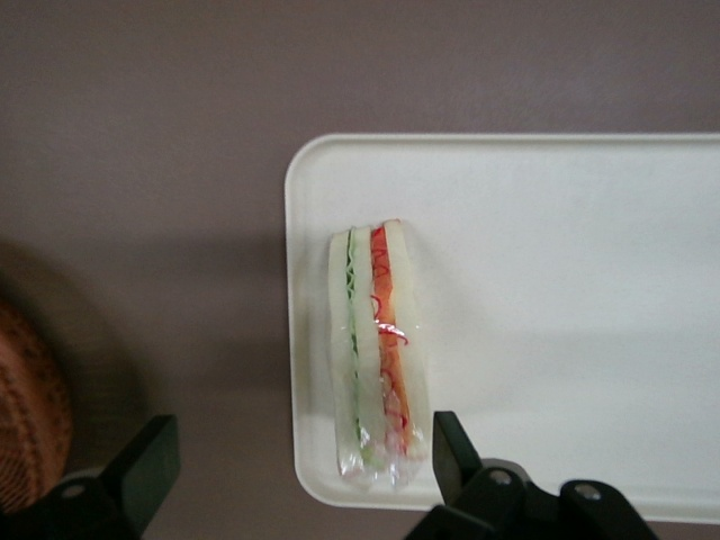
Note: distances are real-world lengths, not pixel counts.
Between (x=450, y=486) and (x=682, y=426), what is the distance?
27.6cm

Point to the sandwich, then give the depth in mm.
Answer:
[377, 353], 243 mm

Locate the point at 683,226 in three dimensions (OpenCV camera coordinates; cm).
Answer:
(20.7, -3.2, 28.0)

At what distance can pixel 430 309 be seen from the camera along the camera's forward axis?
0.997ft

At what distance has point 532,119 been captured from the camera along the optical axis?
0.905 ft

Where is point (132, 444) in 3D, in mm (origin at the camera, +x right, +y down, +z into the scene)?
(-66, 48, 123)

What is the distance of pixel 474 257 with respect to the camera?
11.58 inches

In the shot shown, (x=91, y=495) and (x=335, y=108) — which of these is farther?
(x=335, y=108)

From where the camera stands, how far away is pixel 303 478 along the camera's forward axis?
330 mm

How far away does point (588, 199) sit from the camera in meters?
0.282

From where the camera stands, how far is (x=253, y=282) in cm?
31.1

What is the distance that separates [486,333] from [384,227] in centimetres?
10.4

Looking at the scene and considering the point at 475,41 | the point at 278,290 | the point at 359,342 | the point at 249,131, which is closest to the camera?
the point at 359,342

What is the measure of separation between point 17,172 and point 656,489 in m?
0.513

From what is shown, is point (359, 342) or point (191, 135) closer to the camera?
point (359, 342)

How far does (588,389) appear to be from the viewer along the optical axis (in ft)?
1.006

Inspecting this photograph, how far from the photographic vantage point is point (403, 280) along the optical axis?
0.263 meters

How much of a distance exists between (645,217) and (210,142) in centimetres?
29.1
